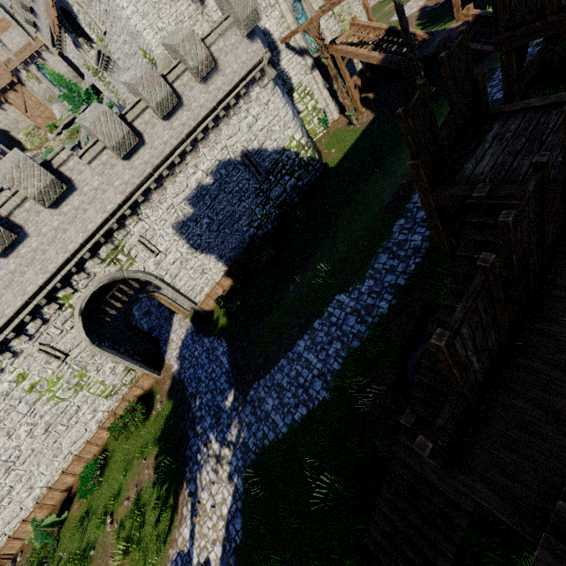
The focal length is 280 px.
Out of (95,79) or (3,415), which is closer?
(3,415)

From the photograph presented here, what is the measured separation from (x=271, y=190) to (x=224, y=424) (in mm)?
15136

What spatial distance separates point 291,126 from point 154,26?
39.4ft

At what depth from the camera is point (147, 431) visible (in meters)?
16.1

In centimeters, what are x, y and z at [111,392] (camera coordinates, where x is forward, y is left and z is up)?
(1722, 1041, -665)

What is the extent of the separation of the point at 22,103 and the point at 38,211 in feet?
150

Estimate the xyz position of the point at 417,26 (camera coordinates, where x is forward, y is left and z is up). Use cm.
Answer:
(2766, -1318, 2511)

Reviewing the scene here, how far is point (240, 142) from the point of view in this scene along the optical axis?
714 inches

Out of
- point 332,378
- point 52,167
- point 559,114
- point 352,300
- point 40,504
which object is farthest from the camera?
point 40,504

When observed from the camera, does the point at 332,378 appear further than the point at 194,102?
No

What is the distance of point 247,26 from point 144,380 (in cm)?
2177

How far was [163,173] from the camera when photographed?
51.4 ft

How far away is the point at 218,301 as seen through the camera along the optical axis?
18.1m

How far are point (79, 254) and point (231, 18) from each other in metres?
15.2

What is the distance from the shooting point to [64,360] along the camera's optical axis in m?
15.3

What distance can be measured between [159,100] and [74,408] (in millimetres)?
17460

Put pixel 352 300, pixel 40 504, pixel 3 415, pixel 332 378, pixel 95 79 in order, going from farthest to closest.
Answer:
1. pixel 95 79
2. pixel 40 504
3. pixel 3 415
4. pixel 352 300
5. pixel 332 378

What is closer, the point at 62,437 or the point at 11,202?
the point at 11,202

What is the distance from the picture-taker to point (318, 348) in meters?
11.7

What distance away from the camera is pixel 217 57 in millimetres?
15711

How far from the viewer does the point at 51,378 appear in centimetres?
1522

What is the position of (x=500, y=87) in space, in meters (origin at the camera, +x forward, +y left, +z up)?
(11.38, -8.73, 7.87)

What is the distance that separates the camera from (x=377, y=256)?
11.7 meters
